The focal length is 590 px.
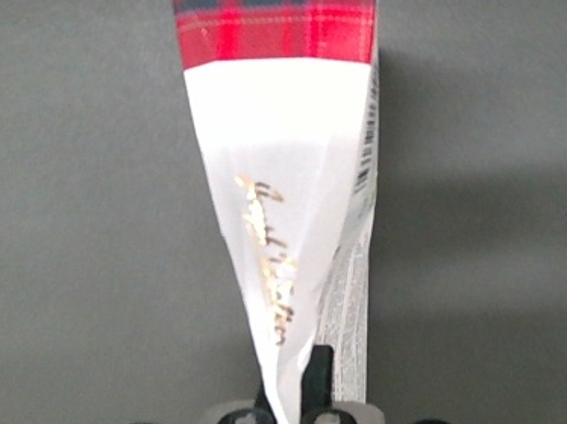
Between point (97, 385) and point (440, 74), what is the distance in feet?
0.61

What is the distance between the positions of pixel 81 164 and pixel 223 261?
0.222 ft

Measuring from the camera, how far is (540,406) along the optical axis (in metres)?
0.23

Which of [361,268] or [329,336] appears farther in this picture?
[361,268]

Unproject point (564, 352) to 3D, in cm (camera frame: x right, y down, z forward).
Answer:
(11.1, 5.5, 22.5)

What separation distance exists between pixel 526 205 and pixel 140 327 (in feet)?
0.53

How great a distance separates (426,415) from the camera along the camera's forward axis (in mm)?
235

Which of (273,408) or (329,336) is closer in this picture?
(273,408)

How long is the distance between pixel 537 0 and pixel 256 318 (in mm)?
164

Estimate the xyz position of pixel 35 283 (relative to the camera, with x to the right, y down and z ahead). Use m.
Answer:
(-0.099, 0.028, 0.247)

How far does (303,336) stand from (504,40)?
0.480 ft

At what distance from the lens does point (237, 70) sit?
12.3cm

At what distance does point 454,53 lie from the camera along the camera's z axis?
0.704ft

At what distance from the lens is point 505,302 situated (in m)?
0.23

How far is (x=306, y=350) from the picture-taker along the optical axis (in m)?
0.13

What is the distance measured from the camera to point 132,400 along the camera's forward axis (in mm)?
249

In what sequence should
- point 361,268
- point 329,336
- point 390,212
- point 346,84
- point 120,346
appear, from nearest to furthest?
1. point 346,84
2. point 329,336
3. point 361,268
4. point 390,212
5. point 120,346

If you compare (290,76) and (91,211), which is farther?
(91,211)

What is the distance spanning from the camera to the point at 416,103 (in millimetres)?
219

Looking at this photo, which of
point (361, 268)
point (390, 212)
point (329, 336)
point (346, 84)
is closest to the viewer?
point (346, 84)

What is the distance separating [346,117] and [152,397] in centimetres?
17.1

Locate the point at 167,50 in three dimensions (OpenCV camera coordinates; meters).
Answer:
(-0.044, -0.062, 0.228)

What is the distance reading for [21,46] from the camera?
235mm
